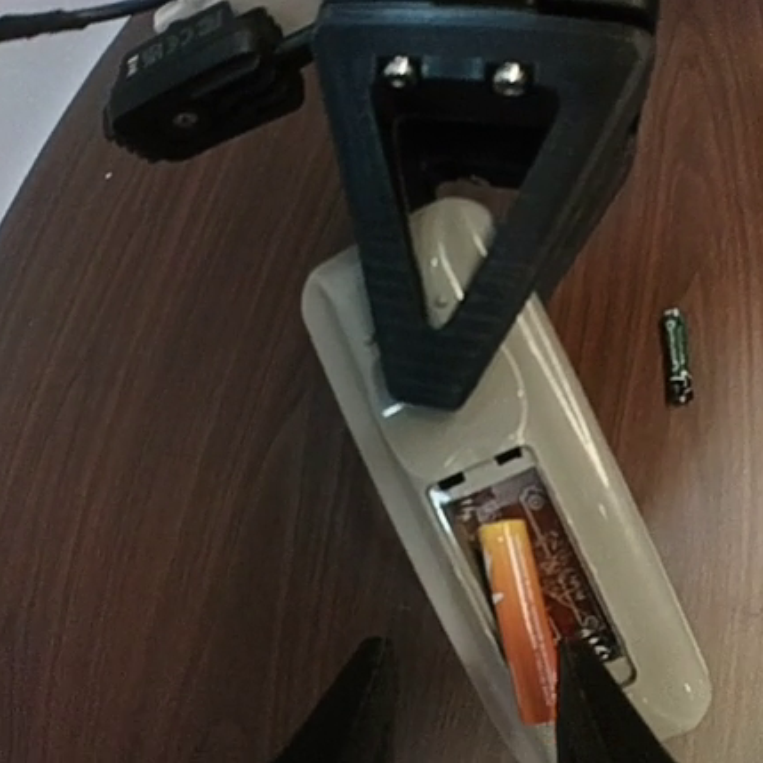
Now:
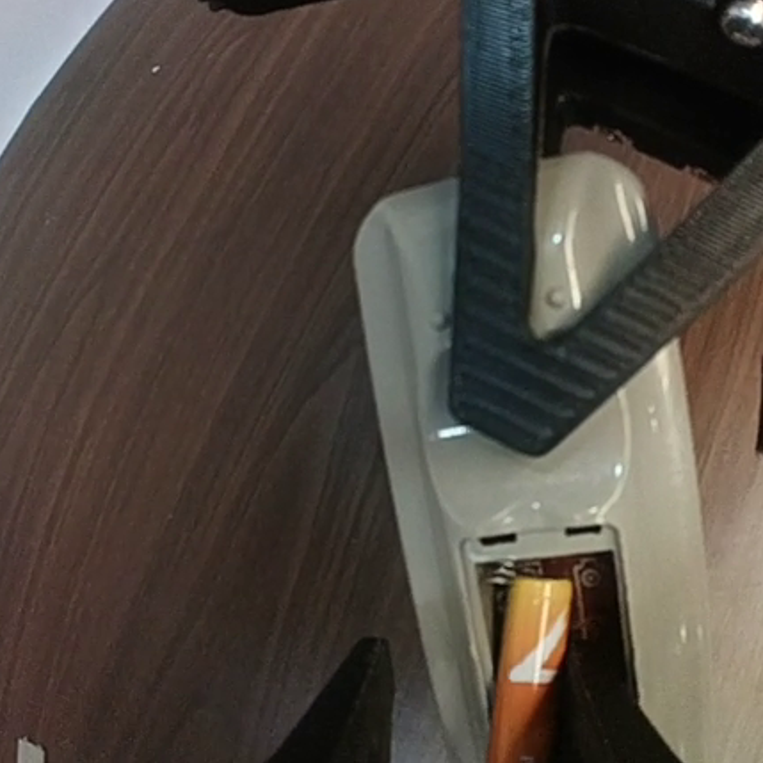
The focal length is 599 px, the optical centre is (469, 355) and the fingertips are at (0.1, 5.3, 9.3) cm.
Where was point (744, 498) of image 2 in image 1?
[663, 447]
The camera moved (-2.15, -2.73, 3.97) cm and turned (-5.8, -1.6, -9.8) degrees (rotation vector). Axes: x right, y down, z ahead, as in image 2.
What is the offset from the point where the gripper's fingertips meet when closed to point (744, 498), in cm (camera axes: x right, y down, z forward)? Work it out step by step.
Match in image 1: (663, 447)
Lens distortion: too large to triangulate
Depth ~ 21.3 cm
Right of the camera ~ 10.8 cm
Down from the camera ~ 5.6 cm
From the fingertips = (right, down, depth) - fingertips = (10.8, 5.6, 21.3) - (0.1, 5.3, 9.3) = (10.7, 0.3, 12.0) cm
Between the fingers? no
